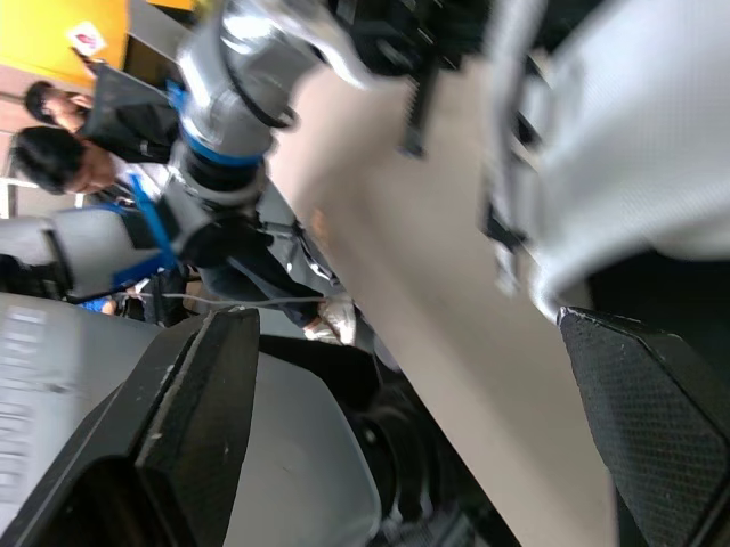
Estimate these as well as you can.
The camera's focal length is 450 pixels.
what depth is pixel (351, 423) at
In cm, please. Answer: 35.7 cm
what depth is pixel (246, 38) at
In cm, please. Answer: 23.6 cm
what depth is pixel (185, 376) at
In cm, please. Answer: 6.7 cm
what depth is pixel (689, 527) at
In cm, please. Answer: 6.4 cm
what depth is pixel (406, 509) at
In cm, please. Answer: 36.1 cm
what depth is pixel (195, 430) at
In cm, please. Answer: 6.4 cm
